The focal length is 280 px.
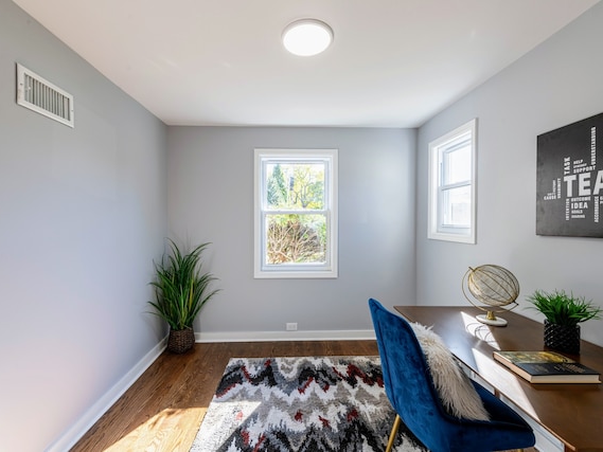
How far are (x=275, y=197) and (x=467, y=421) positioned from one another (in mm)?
2702

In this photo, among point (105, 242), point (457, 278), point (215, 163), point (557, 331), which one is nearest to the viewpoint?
point (557, 331)

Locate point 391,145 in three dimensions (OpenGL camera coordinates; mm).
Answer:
(1056, 949, -3349)

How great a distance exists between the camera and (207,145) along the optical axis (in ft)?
10.7

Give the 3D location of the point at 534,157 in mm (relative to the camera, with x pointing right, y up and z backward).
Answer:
(1453, 431, -1789)

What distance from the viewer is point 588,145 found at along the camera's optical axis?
56.7 inches

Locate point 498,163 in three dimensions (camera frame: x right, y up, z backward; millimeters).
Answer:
(1433, 456, -2085)

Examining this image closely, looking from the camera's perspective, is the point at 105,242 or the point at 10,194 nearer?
the point at 10,194

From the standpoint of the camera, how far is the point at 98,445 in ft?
5.68

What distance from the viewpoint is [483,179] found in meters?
2.24

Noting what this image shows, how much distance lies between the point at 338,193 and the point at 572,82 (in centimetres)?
208

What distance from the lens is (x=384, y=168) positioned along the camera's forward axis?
3.35 m

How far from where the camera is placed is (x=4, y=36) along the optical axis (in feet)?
4.45

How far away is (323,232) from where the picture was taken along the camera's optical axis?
341 centimetres

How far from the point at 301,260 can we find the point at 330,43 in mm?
2297

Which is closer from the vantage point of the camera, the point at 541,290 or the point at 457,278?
the point at 541,290

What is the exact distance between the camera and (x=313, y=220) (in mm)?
3414

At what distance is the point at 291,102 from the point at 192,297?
2235 mm

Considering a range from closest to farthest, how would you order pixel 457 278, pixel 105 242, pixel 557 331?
pixel 557 331
pixel 105 242
pixel 457 278

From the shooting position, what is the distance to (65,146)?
5.67 ft

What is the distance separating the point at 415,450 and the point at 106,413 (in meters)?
2.11

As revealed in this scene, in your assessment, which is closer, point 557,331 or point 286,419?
point 557,331

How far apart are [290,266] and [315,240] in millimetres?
423
